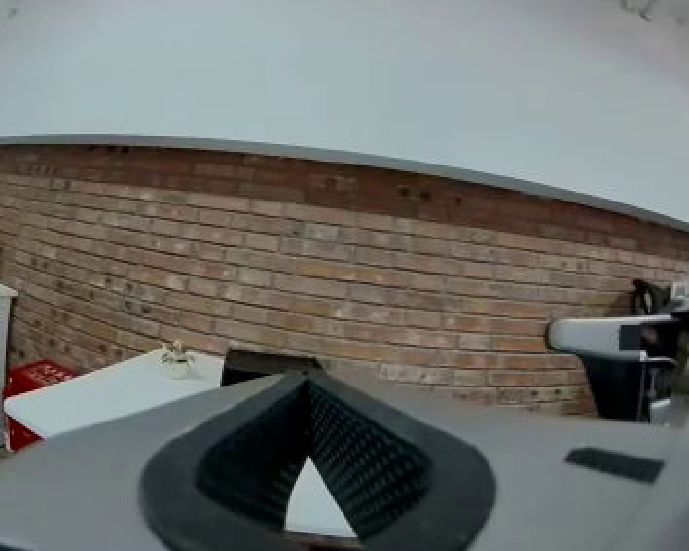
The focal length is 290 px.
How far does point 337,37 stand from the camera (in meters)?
0.803

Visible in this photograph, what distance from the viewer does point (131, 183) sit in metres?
0.885

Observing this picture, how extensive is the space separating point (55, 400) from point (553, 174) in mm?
1426

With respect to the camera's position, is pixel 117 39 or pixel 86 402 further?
pixel 117 39

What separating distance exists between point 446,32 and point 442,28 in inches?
0.83

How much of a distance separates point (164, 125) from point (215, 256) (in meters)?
0.477

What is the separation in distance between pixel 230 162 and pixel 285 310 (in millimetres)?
546

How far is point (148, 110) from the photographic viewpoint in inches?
29.84

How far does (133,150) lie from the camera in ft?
2.905

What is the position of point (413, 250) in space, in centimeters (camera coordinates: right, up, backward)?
(22.6, 7.9, -95.8)

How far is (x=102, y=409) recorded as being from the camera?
0.420 m

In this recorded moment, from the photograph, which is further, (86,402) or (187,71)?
(187,71)

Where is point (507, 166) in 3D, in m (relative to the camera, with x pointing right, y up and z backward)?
(0.525, 0.324, -0.847)

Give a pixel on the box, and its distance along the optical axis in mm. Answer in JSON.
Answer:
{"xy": [259, 363], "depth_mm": 722}

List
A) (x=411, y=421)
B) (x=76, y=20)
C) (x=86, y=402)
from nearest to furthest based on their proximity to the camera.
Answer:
(x=411, y=421), (x=86, y=402), (x=76, y=20)

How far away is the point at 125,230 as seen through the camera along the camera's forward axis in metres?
0.879

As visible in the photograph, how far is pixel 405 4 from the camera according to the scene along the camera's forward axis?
0.798 metres

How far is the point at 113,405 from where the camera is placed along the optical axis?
1.465 ft
